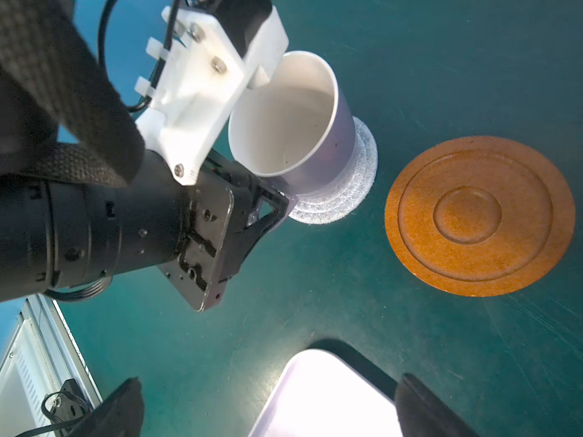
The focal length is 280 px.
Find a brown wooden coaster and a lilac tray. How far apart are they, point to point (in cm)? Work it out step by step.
Brown wooden coaster: pixel (479, 214), depth ~ 20.4 cm
Lilac tray: pixel (315, 434), depth ~ 24.0 cm
Gap across the image ~ 20.5 cm
Depth gap = 24.0 - 20.4 = 3.6 cm
Total distance = sqrt(gap across the image**2 + depth gap**2) = sqrt(20.5**2 + 3.6**2) = 20.8 cm
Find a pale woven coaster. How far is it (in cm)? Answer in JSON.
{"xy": [350, 195], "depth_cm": 25.2}
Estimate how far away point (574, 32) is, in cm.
19.8
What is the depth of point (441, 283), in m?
0.20
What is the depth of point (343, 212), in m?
0.26
